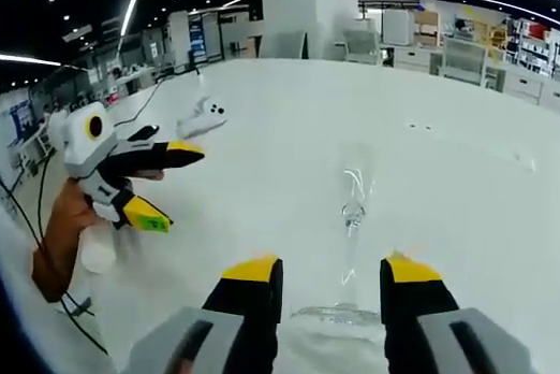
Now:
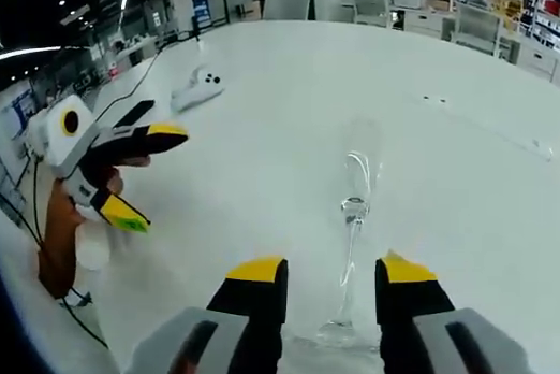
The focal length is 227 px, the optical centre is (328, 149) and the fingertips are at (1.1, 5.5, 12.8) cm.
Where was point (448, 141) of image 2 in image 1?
[435, 159]
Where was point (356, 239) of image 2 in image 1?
[354, 239]
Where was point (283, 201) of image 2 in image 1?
[287, 211]
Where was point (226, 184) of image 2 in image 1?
[233, 199]
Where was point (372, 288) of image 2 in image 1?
[377, 287]
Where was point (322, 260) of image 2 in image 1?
[324, 258]
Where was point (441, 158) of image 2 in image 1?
[429, 173]
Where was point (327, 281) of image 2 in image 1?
[328, 279]
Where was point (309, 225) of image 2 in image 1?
[311, 229]
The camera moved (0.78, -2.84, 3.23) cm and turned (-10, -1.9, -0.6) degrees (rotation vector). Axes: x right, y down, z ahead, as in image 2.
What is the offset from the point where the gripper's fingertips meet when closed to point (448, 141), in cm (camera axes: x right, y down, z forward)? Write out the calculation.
Same point in image 1: (435, 159)
Lens distortion: too large to triangulate
Estimated depth ≈ 30.4 cm
Right of the camera ≈ 17.9 cm
Down from the camera ≈ -1.3 cm
Offset = (right, down, depth) - fingertips = (17.9, -1.3, 30.4) - (1.1, 5.5, 12.8) = (16.8, -6.8, 17.6) cm
If I closed now, would that point be between the fingertips? no
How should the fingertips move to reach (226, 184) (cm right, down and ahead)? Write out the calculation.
Same point in image 1: (233, 199)
Lens distortion: small
With the camera's turn undone = (233, 199) rotated by (10, 1.9, 0.6) degrees = (243, 157)
Shift in y = 157 - 184 = -27 px
Pixels from centre = 157 - 149 = 8 px
Depth = (focal length * move down - pixels from centre * move ahead) / shift = (227 * (-2.84) - 8 * 3.23) / (-27) = (-644.68 - 25.84) / (-27) = -670.52 / (-27) = 24.8 cm
Right of the camera ≈ -12.2 cm
Down from the camera ≈ 4.1 cm
Offset = (right, down, depth) - fingertips = (-12.2, 4.1, 24.8) - (1.1, 5.5, 12.8) = (-13.3, -1.4, 12.0) cm
If I closed now, would that point be between the fingertips? no
